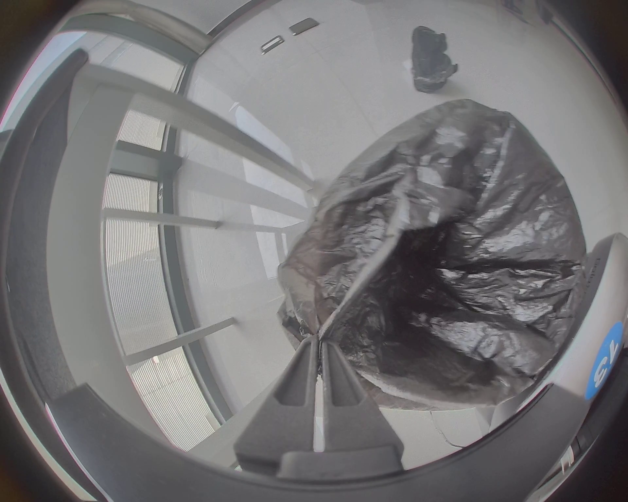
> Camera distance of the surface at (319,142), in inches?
about 14.7 inches
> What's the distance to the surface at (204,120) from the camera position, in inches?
about 5.2 inches
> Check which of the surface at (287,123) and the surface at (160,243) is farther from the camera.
the surface at (160,243)
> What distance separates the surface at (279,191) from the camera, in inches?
about 16.6 inches
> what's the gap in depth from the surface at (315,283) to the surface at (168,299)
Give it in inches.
about 19.5 inches
